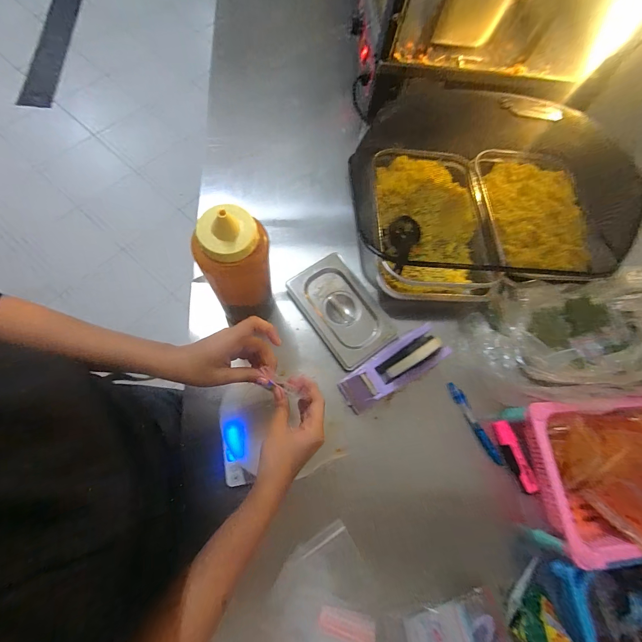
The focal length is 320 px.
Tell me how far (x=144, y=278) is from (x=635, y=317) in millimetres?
1714

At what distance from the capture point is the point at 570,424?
0.474 meters

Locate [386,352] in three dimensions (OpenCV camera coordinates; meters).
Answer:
(0.095, 0.045, 0.462)

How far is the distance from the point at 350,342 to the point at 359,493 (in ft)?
0.712

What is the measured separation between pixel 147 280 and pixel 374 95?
4.420 feet

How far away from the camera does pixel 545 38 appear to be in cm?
54.9

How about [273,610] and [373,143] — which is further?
[373,143]

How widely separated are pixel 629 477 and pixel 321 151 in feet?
2.763

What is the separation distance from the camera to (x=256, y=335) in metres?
0.344

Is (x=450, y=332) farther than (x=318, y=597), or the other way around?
(x=450, y=332)

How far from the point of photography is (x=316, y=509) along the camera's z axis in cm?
43.4

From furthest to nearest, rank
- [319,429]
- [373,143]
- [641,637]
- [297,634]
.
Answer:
[373,143]
[641,637]
[297,634]
[319,429]

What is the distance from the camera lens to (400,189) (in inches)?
21.88

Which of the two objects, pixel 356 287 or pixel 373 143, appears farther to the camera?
pixel 373 143

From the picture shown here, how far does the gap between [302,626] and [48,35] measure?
2.740 meters

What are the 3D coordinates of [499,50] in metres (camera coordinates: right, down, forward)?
(0.322, -0.487, 0.572)

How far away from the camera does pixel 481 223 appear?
558mm

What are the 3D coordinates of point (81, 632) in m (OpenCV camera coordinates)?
(-0.200, 0.259, 0.265)

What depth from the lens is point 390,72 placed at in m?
0.563

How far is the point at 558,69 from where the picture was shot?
23.00 inches

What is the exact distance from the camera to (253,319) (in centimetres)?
33.7

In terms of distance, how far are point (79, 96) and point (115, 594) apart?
2143mm

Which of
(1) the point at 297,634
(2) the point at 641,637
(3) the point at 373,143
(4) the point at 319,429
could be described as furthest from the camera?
(3) the point at 373,143
